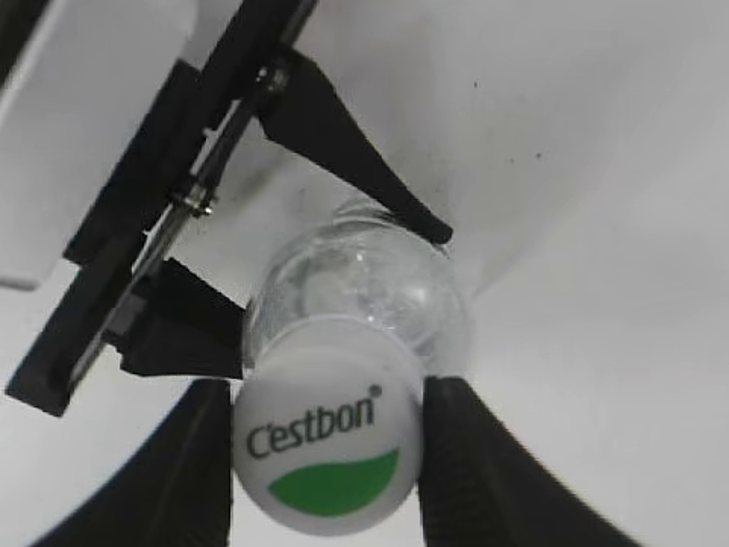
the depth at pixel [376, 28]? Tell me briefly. That's 282 mm.
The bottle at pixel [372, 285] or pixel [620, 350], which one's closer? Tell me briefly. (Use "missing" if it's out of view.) The bottle at pixel [372, 285] is closer.
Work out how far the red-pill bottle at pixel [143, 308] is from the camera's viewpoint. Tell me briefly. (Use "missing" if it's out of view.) missing
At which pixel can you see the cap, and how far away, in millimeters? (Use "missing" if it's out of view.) [326, 449], 112 mm
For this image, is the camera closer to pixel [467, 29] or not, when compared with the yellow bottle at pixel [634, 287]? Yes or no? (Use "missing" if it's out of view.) missing
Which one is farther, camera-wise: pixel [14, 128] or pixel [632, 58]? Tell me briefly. Pixel [632, 58].
